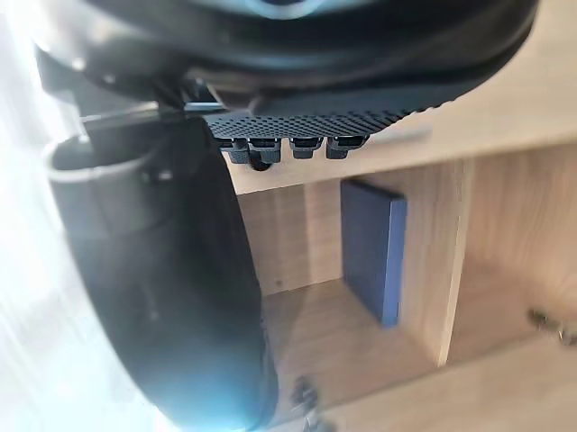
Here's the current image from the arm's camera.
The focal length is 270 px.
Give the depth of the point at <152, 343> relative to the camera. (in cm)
Estimated at 6.0 cm.
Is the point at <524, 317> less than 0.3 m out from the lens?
nope
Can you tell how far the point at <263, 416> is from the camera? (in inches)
3.4 in, roughly.
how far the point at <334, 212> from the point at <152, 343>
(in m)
It's about 0.659 m.
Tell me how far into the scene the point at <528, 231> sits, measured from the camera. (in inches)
Around 25.3 in.
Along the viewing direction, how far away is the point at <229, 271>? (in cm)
6.4 cm from the camera.
